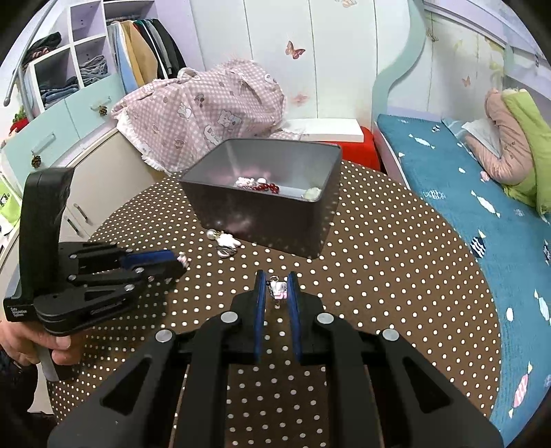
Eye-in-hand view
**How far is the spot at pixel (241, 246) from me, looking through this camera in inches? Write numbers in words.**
Eight inches.

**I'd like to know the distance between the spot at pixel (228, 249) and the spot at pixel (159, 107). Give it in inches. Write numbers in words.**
Thirty-one inches.

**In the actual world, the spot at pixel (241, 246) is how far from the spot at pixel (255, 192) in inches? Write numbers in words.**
Three inches.

